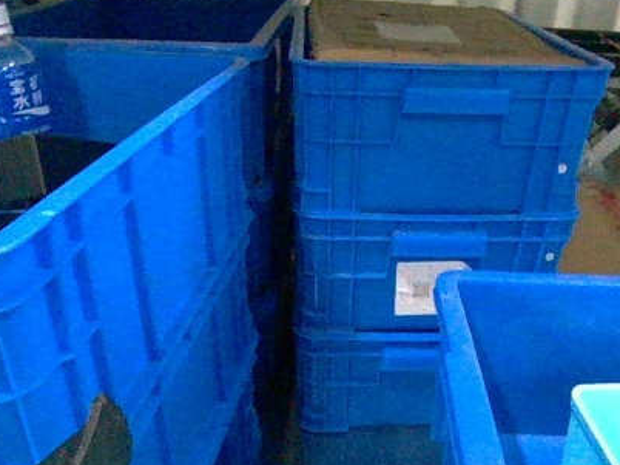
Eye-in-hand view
camera range to the point at column 434, row 95 (cm):
60.9
the point at column 190, row 115 depth (cm):
47.4
the point at column 60, row 380 camera distance (cm):
32.4
farther-by the point at column 557, row 10 vs the point at column 222, row 391 (cm):
95.8
farther item, the point at column 605, row 170 vs the point at column 414, row 257:
point at column 605, row 170
the point at column 557, row 10 distance from the point at column 222, row 391 (cm):
138.1
direct distance the point at column 60, row 380–the point at column 605, row 170 (cm):
104.5
